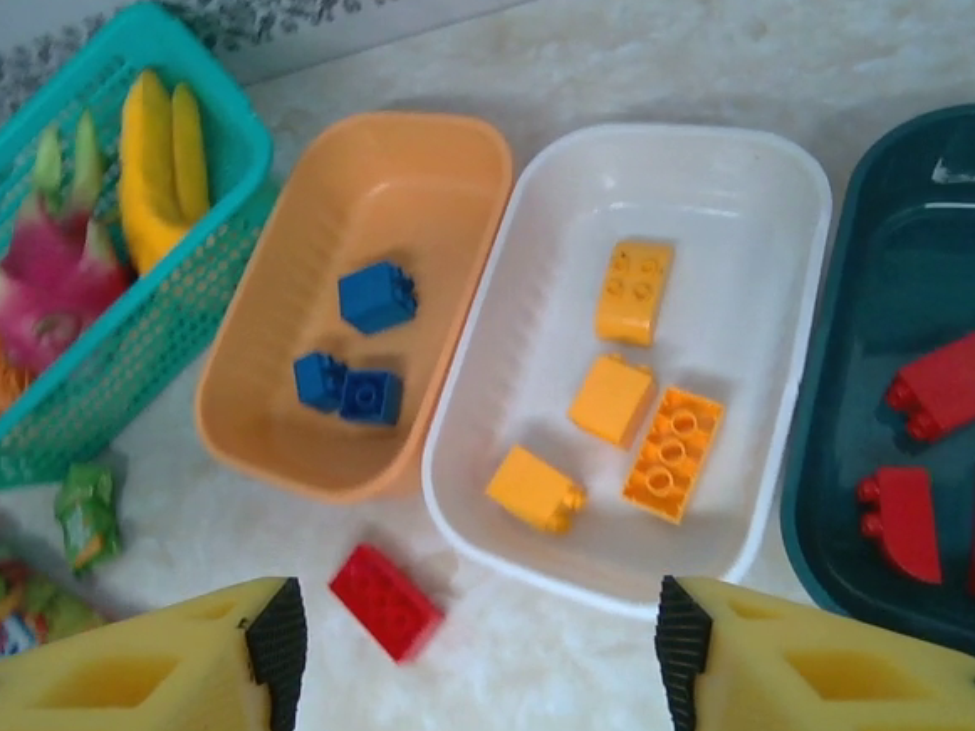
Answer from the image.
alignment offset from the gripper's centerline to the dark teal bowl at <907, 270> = Right: 22.5 cm, then down: 3.4 cm.
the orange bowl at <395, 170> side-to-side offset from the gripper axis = Left: 5.9 cm.
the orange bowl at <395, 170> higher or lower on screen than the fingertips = Higher.
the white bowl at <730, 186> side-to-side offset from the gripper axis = Right: 14.2 cm.
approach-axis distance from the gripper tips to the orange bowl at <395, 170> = 41.9 cm.
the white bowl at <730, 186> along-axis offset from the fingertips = 30.5 cm.
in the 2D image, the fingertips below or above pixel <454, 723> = Above.
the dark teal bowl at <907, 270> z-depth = 34.3 cm.
